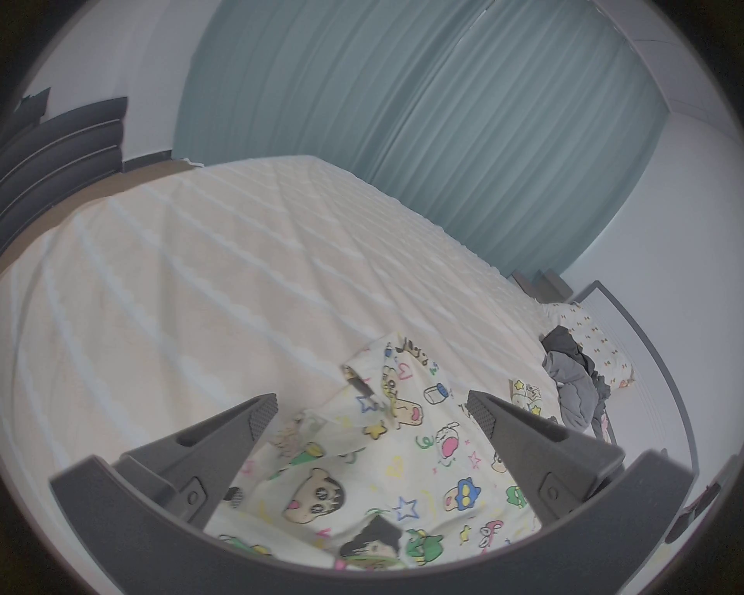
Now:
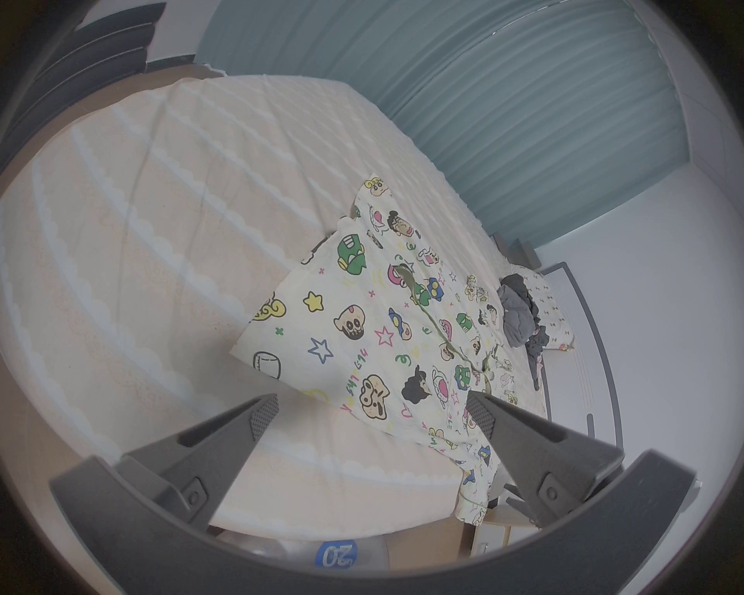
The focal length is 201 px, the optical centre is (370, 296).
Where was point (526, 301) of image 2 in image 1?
[579, 360]
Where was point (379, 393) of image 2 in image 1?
out of view
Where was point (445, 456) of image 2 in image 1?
out of view
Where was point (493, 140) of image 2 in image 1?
[485, 172]
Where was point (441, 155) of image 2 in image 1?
[434, 204]
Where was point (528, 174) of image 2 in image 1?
[533, 197]
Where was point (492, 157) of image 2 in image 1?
[489, 191]
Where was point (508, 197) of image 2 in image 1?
[518, 229]
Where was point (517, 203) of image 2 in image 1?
[530, 232]
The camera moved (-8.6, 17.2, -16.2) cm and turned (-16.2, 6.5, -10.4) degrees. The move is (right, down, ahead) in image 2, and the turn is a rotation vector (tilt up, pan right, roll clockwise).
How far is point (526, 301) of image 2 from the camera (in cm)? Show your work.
Same point in image 1: (579, 360)
Lens distortion: too large to triangulate
Estimated depth ≈ 80.1 cm
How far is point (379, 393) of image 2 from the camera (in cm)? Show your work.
Same point in image 1: out of view, so can't triangulate
Estimated depth ≈ 21.3 cm
